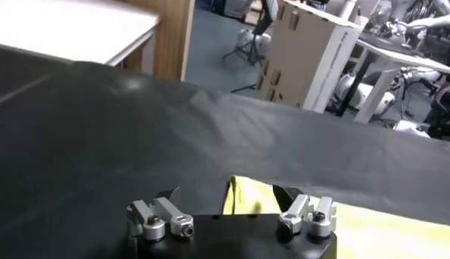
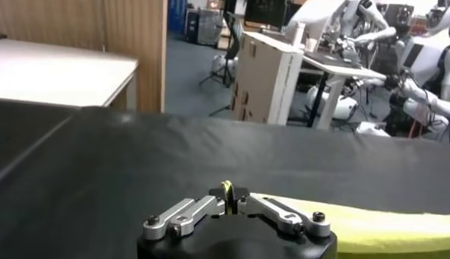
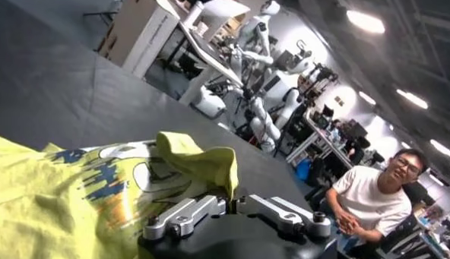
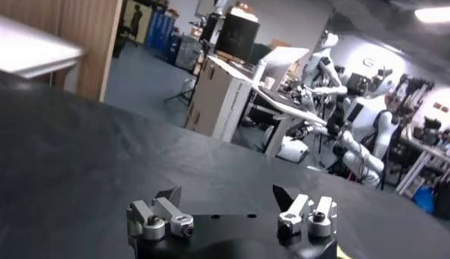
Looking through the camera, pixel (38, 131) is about 0.376 metres away.
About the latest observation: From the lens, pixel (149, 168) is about 0.403 metres away.
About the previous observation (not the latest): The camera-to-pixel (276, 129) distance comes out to 1.940 metres.
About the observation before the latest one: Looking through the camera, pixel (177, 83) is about 3.214 metres away.
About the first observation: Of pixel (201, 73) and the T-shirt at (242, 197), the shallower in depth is the T-shirt at (242, 197).
